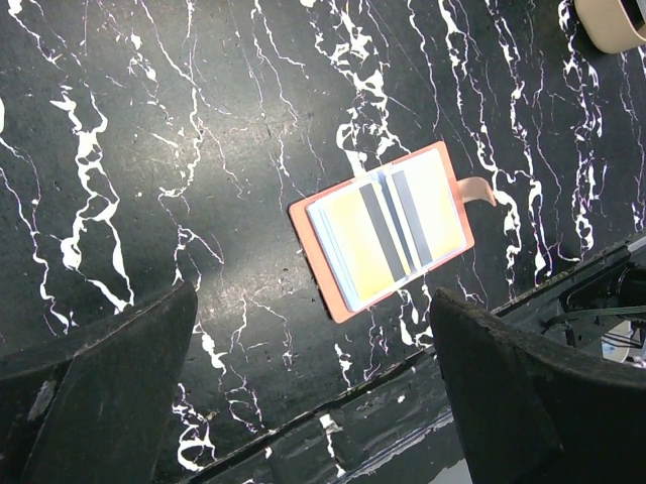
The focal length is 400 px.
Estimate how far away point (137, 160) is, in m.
0.266
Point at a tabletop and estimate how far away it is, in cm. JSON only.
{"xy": [152, 151], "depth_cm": 26.9}
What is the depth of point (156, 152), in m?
0.270
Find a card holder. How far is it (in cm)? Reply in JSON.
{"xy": [315, 264], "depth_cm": 31.5}
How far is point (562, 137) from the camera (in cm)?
41.7
